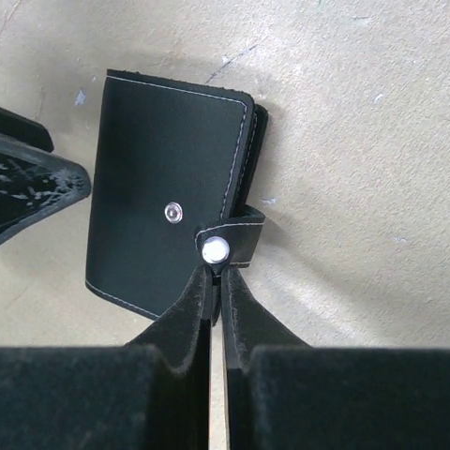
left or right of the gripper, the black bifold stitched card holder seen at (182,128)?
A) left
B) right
A
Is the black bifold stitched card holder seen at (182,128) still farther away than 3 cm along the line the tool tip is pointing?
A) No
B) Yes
B
